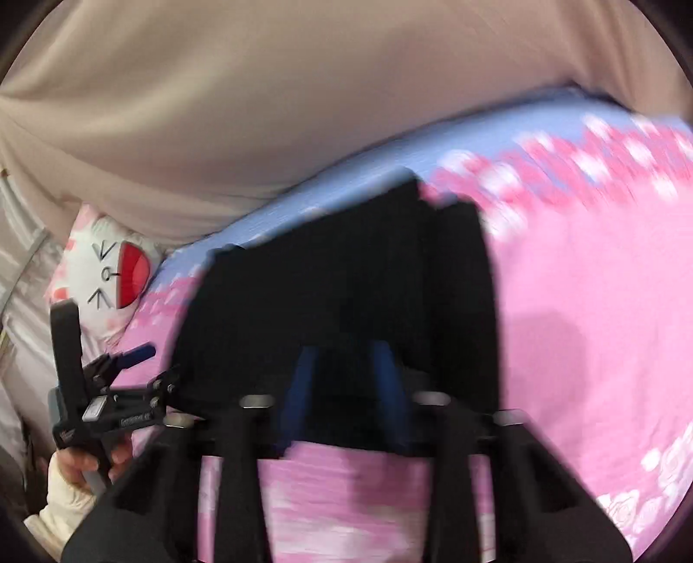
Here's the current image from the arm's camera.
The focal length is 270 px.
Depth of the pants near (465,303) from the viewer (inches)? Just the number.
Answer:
6.5
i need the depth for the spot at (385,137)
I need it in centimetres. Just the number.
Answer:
29.1
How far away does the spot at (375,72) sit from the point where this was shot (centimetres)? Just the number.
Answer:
20.9
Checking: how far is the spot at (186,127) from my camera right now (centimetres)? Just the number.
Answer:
25.0
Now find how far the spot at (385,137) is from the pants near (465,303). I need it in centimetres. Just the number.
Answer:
23.5
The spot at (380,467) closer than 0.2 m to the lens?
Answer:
Yes.
